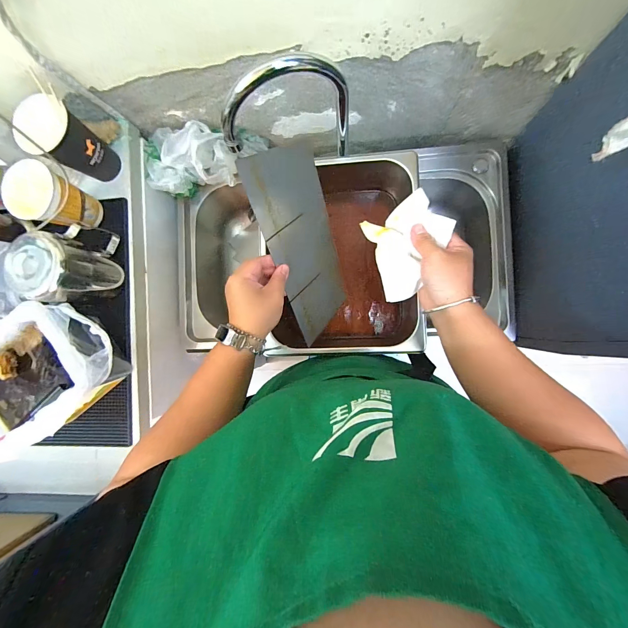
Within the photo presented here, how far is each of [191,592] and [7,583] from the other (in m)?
0.099

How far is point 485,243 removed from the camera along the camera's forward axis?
63.0cm

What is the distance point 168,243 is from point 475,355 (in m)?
0.610

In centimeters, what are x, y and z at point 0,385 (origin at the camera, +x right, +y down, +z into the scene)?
(-49.2, 11.2, 48.5)

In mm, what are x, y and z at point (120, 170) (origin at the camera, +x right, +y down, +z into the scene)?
(-364, -269, 578)

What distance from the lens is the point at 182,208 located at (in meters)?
0.678

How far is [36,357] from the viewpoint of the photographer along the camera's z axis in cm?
47.6

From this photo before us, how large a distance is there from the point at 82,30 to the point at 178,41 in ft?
0.396

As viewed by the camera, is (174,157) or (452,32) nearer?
(452,32)

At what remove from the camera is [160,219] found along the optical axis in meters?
0.636

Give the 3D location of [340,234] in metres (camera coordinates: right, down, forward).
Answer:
(0.051, -0.153, 0.592)

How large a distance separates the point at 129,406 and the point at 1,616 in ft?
1.441

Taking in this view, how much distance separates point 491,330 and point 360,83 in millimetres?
461

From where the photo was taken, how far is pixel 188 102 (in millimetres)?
548

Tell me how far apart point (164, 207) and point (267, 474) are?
2.047 feet

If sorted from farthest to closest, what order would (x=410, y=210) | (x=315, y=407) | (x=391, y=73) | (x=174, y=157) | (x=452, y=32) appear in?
(x=174, y=157)
(x=391, y=73)
(x=452, y=32)
(x=410, y=210)
(x=315, y=407)

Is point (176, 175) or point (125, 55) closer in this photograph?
point (125, 55)

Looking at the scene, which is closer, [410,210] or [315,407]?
[315,407]

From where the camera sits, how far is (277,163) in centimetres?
37.3

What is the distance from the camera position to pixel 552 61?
48.1cm

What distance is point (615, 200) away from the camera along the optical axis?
1.380 feet

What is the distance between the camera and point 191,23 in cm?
42.1

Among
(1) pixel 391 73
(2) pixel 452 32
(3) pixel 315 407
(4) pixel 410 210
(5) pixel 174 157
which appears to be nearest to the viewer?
(3) pixel 315 407
